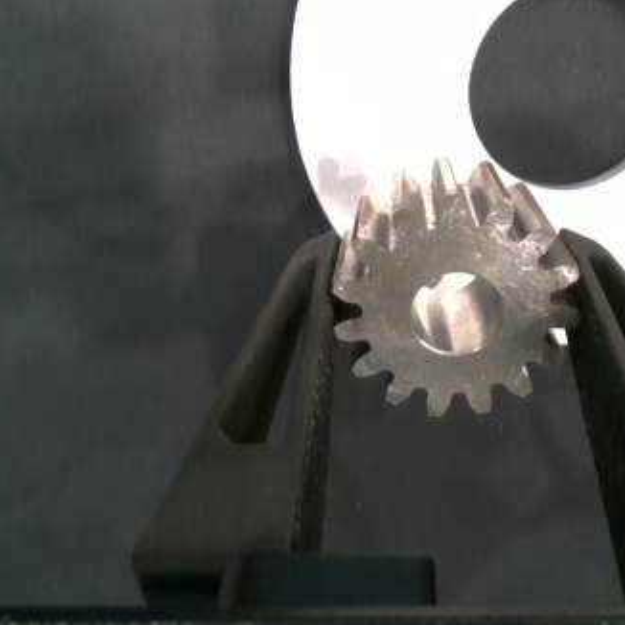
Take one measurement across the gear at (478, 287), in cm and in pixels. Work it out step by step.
Real size ≈ 3.8 cm
Endpoints: (334, 287), (564, 287)
Size in pixels = 564 − 334 = 230 px
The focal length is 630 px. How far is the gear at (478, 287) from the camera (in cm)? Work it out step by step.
Depth = focal length × real size / size in pixels = 630 × 3.8 / 230 = 10.4 cm
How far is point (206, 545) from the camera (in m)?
0.065
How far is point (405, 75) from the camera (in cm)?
14.9
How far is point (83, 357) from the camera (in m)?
0.186
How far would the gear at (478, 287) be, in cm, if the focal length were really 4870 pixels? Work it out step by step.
Depth = focal length × real size / size in pixels = 4870 × 3.8 / 230 = 80.5 cm
